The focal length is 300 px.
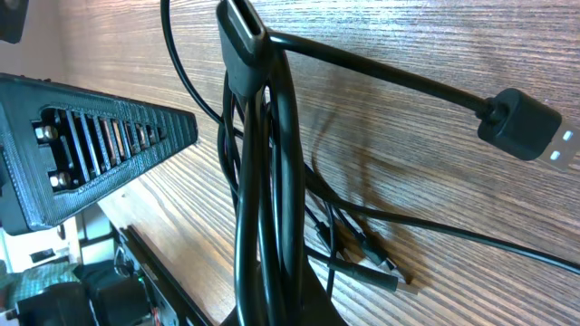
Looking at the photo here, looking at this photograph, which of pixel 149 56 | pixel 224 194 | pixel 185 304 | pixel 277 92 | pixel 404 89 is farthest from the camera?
pixel 185 304

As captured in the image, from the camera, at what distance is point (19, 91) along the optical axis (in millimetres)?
114

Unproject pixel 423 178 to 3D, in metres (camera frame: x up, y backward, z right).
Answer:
(-0.009, -0.149, 0.069)

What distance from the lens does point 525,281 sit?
12.6cm

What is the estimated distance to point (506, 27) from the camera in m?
0.116

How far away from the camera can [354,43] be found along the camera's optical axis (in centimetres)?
16.4

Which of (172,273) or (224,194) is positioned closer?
(224,194)

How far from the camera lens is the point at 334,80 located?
0.579 ft

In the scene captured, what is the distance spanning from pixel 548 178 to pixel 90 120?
0.632ft

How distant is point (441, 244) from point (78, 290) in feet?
1.419

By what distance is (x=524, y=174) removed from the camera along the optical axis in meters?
0.120

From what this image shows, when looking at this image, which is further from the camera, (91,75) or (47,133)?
(91,75)

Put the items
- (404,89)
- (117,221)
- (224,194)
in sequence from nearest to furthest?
(404,89) → (224,194) → (117,221)

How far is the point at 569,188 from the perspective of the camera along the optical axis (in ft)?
0.365

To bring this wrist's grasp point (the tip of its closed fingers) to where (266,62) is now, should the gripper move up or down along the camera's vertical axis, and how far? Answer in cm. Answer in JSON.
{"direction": "up", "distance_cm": 5.9}

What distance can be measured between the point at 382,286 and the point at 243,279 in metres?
0.131

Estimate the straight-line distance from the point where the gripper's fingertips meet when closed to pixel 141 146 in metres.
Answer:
0.092

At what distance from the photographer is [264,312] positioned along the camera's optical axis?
0.061 metres

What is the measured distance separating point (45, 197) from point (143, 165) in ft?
0.132

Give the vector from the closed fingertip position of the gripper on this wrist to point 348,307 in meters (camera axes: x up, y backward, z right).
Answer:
(-0.064, -0.104, 0.042)

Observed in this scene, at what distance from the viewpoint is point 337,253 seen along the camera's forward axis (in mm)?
196

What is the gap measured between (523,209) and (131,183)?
0.511 metres

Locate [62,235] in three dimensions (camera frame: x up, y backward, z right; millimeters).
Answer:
(-547, -2157, -1661)

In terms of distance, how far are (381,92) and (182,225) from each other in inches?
11.88

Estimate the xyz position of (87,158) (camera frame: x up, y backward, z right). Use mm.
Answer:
(1, -132, -90)

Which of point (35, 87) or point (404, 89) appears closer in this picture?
point (35, 87)

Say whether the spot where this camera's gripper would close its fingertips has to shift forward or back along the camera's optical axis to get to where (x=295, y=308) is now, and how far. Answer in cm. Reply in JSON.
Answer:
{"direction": "back", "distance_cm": 2.8}
